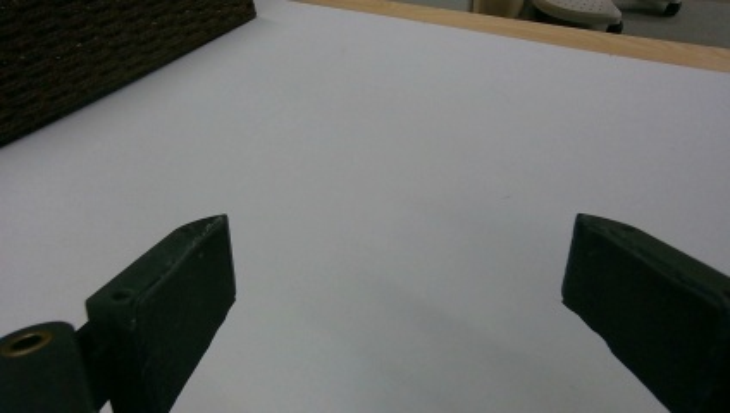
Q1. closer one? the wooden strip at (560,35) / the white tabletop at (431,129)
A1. The white tabletop.

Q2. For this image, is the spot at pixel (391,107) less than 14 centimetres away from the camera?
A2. No.

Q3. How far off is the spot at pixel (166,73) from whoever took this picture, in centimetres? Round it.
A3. 42 centimetres.

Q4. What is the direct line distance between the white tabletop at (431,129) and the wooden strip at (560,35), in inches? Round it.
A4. 10 inches.

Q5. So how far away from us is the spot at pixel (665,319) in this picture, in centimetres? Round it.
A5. 7 centimetres.

